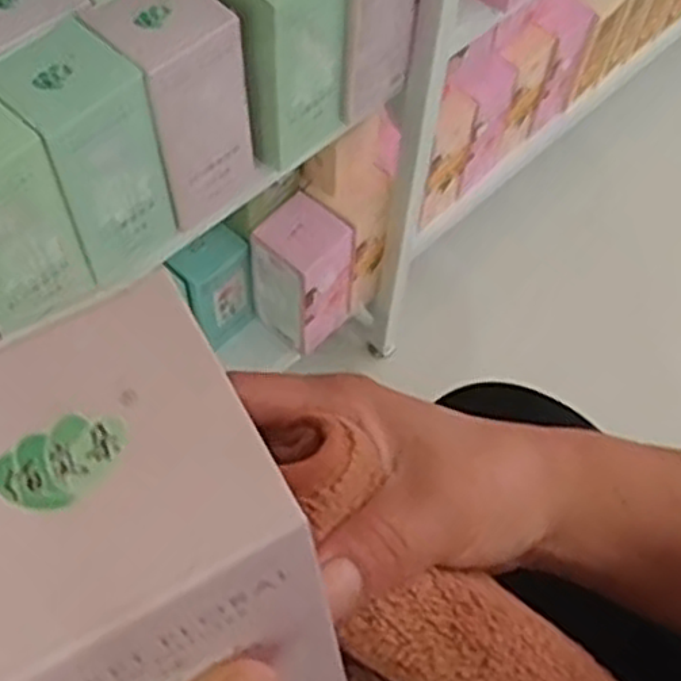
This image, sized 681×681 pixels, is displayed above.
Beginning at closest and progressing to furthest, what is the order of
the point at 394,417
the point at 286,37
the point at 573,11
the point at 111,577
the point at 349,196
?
1. the point at 111,577
2. the point at 394,417
3. the point at 286,37
4. the point at 349,196
5. the point at 573,11

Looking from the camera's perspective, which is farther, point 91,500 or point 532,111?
point 532,111

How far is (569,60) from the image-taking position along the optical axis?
0.935 meters

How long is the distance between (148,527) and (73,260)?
386mm

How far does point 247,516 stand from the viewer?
0.155m

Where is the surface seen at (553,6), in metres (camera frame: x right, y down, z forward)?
(0.211, -0.332, 0.887)

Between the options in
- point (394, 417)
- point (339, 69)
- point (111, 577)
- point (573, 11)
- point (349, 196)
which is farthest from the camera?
point (573, 11)

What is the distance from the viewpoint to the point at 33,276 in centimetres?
49.7

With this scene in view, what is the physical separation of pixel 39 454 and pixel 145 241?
40.8 cm

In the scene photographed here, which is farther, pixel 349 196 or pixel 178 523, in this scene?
pixel 349 196

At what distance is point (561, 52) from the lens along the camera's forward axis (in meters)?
0.920

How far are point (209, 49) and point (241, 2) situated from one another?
39 mm

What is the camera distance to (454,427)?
295 millimetres

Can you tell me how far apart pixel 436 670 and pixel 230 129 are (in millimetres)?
378

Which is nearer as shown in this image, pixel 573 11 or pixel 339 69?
pixel 339 69

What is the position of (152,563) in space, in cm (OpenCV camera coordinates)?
(-3.1, 3.7, 15.2)

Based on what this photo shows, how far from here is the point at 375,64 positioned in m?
0.607

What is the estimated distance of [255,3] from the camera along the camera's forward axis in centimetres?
49.5

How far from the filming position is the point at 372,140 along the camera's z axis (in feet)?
2.549

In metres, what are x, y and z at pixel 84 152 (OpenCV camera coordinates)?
(-0.133, -0.098, 0.465)

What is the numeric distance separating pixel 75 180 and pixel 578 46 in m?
0.641

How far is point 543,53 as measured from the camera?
902mm

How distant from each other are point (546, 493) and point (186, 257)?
53.2cm
